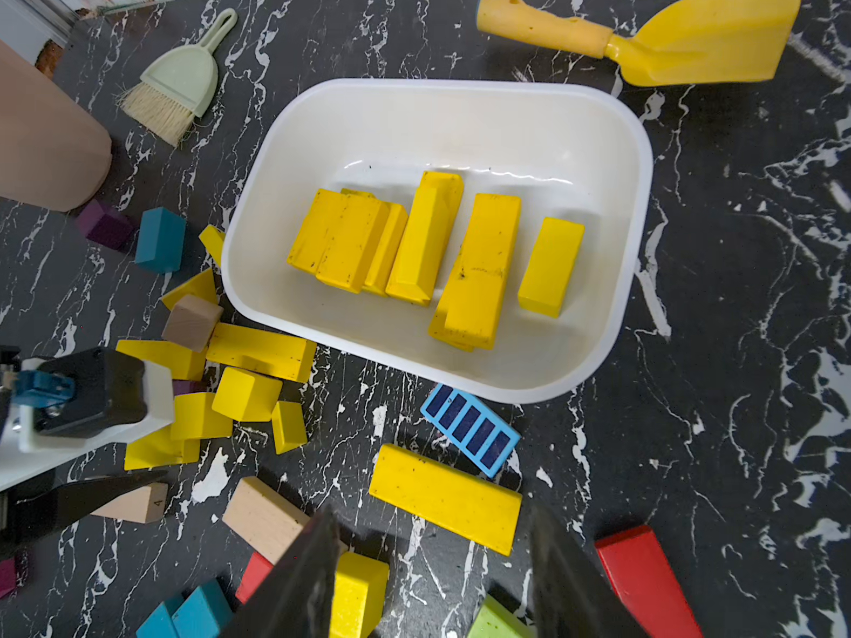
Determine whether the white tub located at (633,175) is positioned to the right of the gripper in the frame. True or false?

true

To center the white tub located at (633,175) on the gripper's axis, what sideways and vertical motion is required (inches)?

right 3.9 inches and up 2.6 inches

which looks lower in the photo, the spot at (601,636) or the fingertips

the spot at (601,636)

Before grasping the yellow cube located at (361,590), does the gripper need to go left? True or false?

true

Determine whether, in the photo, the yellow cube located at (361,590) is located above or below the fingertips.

below

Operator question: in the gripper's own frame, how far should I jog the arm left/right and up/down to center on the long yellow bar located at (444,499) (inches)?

right 0.2 inches and down 3.8 inches

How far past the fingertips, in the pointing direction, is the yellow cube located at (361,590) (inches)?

2.2 inches

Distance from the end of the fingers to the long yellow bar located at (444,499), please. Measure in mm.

128 millimetres

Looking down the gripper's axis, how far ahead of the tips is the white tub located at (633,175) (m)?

0.132 metres

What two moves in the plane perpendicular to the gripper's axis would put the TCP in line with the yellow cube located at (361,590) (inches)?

left 1.6 inches and down 5.1 inches

